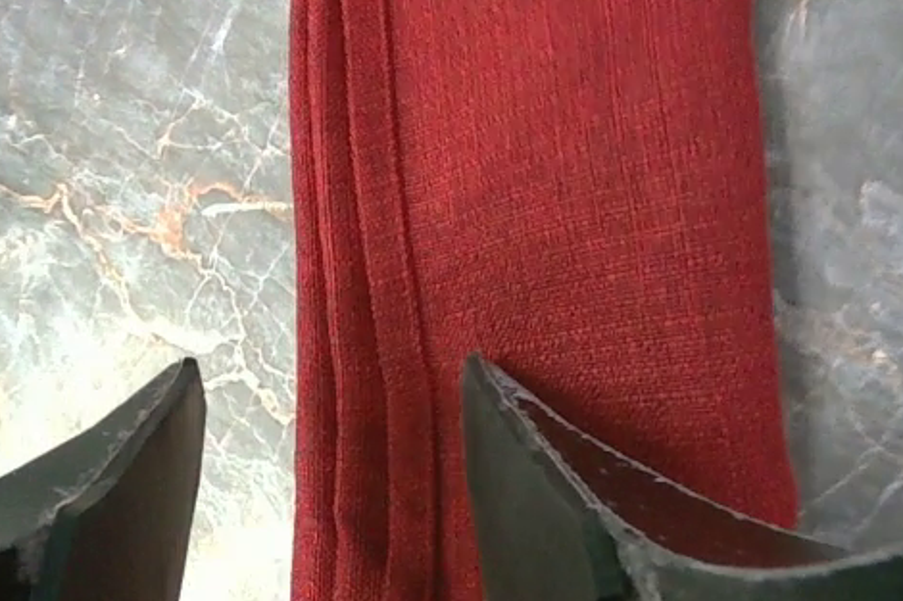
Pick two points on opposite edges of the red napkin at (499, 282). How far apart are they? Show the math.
Actual size: about 8.6 cm
Edge pixels: (300, 282), (769, 282)
Size in pixels = 769 - 300 = 469 px
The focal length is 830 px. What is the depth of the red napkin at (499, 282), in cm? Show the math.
Depth = focal length * actual size / size in pixels = 830 * 8.6 / 469 = 15.2 cm
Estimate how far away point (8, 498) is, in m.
0.09
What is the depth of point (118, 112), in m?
0.23
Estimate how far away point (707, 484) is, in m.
0.13
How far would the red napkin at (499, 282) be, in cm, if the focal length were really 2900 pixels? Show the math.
Depth = focal length * actual size / size in pixels = 2900 * 8.6 / 469 = 53.2 cm
